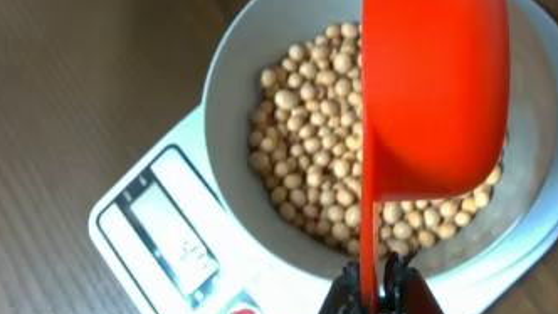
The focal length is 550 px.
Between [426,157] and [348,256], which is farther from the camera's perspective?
[348,256]

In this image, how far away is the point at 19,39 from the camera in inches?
13.17

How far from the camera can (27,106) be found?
323 mm

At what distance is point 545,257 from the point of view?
0.230 meters

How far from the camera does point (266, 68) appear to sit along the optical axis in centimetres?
21.6

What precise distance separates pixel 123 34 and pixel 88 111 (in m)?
0.047

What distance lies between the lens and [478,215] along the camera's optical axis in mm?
195

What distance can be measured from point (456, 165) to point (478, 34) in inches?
1.02

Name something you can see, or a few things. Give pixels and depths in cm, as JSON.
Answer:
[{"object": "red scoop", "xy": [437, 59], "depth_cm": 9.8}]

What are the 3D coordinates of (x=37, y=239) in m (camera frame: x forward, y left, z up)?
(0.304, 0.121, -0.041)

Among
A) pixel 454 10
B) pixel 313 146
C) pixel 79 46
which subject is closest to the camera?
pixel 454 10

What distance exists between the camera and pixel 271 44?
0.213 m

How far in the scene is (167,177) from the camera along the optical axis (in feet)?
0.877

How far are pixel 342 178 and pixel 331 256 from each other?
0.104 feet

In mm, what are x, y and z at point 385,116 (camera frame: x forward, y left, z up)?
(100, -20, 8)

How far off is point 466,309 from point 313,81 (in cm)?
11.1

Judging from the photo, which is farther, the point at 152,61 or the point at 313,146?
the point at 152,61

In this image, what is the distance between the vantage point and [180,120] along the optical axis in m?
0.295
